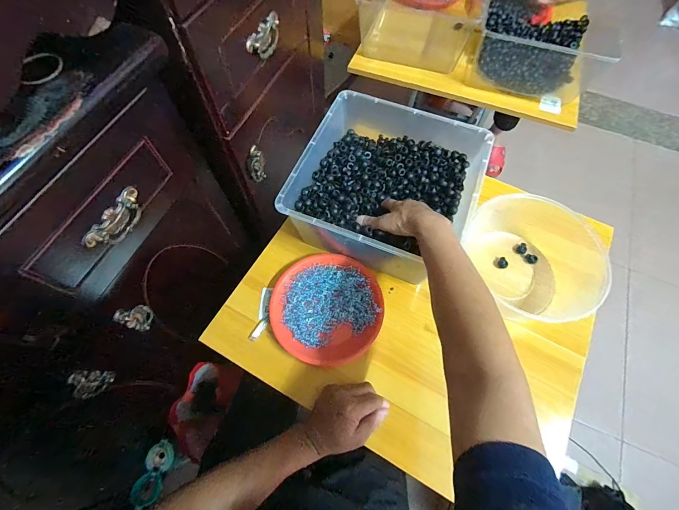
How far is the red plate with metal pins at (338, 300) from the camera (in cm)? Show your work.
Edges: (268, 310), (384, 310)
Physical span ≈ 20.8 cm
Span in the image = 384 - 268 = 116 px
Focal length ≈ 310 px
Depth = focal length × physical span / span in the image = 310 × 20.8 / 116 = 55.6 cm
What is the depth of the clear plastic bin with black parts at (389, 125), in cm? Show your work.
Edges: (302, 151), (471, 216)
Physical span ≈ 34.3 cm
Span in the image = √((471 - 302)² + (216 - 151)²) = 181 px
Depth = focal length × physical span / span in the image = 310 × 34.3 / 181 = 58.7 cm
